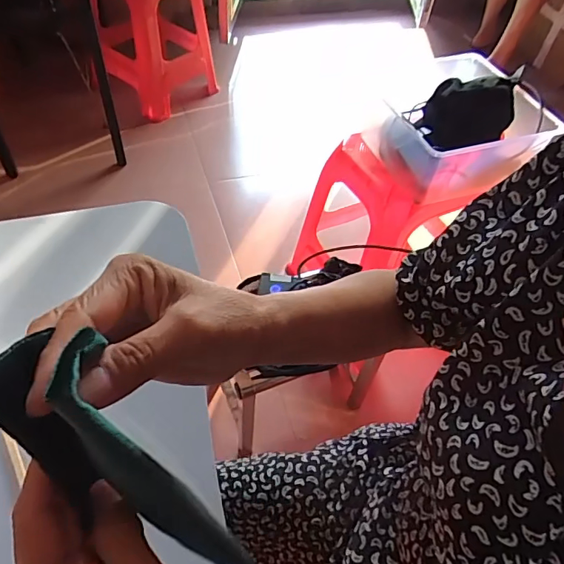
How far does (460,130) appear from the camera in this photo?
3.153 ft

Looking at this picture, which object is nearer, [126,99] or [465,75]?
[465,75]

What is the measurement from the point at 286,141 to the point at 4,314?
5.905ft

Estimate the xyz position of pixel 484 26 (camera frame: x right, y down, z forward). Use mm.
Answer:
(861, -1088, 2062)

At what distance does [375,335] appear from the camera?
400 millimetres

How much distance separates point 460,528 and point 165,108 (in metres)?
1.762

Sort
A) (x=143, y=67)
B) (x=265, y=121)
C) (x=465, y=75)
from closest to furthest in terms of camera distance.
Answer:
(x=465, y=75)
(x=143, y=67)
(x=265, y=121)

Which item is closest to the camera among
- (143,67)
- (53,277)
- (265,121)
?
(53,277)

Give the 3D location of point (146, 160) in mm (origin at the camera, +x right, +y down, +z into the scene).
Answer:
(-444, -398, 1595)

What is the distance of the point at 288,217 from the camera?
59.31 inches

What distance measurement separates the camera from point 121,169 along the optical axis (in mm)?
1580

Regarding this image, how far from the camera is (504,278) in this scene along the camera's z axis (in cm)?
30.0

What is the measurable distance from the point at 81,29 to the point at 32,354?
149.8 centimetres

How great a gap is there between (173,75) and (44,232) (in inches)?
53.48

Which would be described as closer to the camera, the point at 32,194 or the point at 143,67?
the point at 32,194

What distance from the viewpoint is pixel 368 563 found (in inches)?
17.40

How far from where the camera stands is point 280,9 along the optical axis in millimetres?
2194

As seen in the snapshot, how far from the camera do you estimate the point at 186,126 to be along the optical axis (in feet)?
5.557

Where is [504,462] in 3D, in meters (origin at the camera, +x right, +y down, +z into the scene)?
(0.123, 0.100, 0.268)

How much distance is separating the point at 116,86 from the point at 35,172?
420 mm

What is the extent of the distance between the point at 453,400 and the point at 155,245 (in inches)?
14.42

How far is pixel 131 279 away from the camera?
0.238 metres

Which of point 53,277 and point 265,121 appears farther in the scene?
point 265,121
